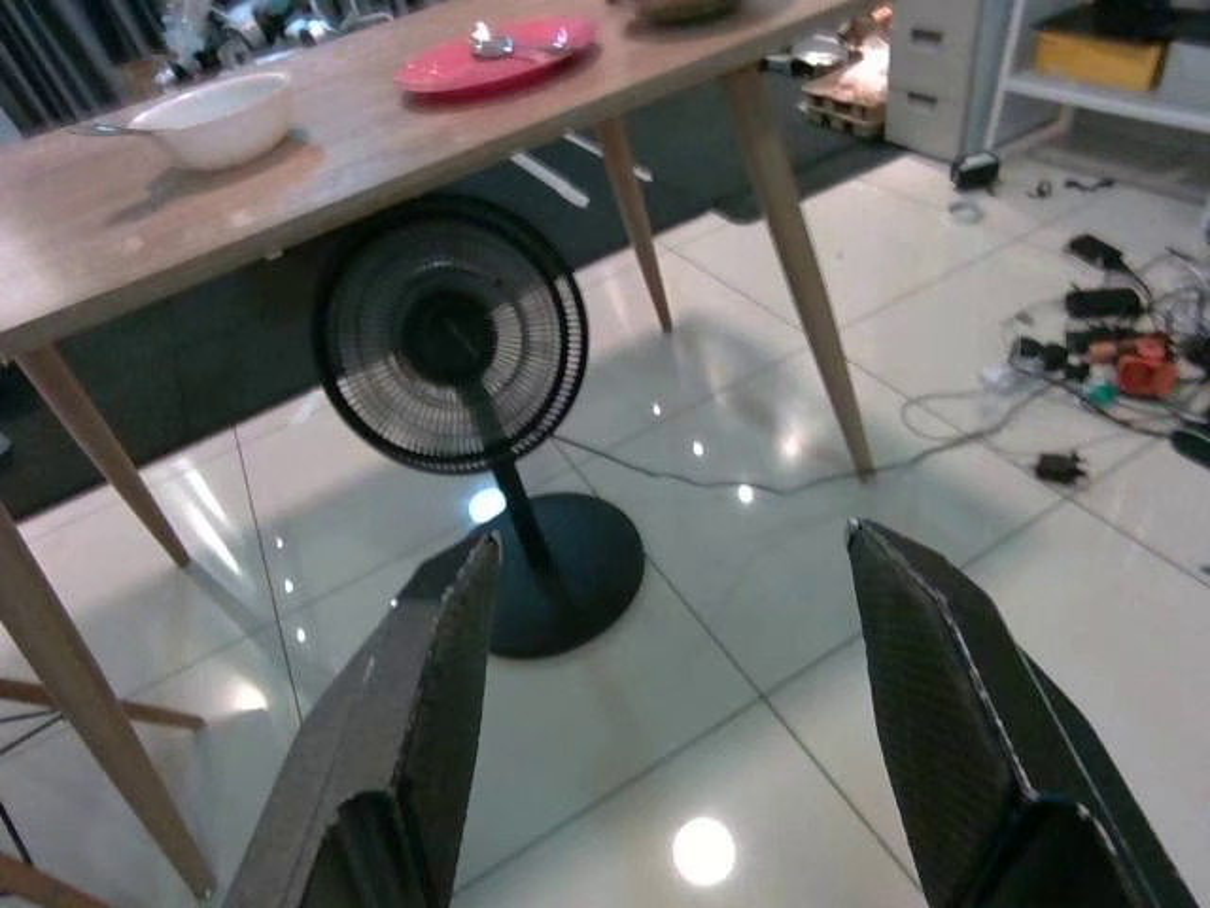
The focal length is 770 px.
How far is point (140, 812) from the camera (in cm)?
81.0
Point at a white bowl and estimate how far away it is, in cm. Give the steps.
Location: (220, 123)
Opposite edges: (162, 143), (290, 103)
Span in pixels = sqrt((290 - 162)^2 + (143 - 103)^2) = 134 px
Real span: about 11.4 cm
Distance from the camera = focal length * real span / span in pixels = 770 * 11.4 / 134 = 65.5 cm
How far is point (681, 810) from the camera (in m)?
0.867
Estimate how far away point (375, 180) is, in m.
0.583
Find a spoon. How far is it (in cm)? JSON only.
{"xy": [488, 46], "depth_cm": 76.0}
